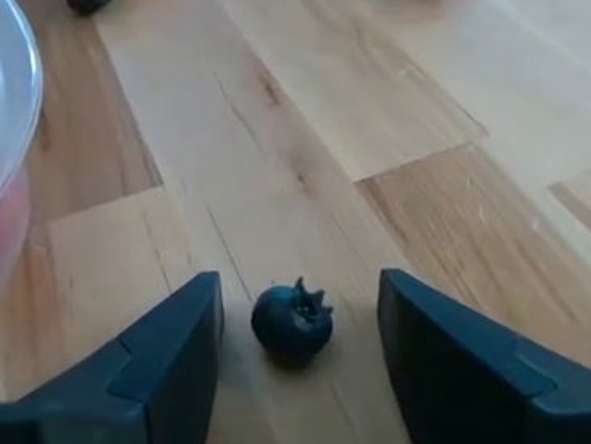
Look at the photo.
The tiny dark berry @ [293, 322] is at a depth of 4 in.
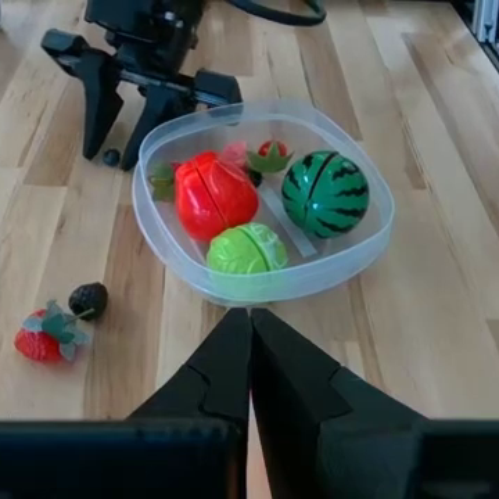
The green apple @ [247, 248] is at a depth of 11 in.
